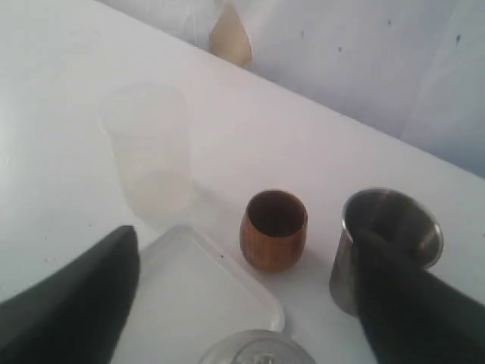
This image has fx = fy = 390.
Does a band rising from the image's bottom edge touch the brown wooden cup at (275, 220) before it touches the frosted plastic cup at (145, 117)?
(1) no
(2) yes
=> (2) yes
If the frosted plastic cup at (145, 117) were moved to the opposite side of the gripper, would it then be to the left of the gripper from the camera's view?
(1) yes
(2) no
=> (2) no
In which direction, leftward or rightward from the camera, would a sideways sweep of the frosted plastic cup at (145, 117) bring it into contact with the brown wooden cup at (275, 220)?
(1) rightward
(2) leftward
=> (1) rightward
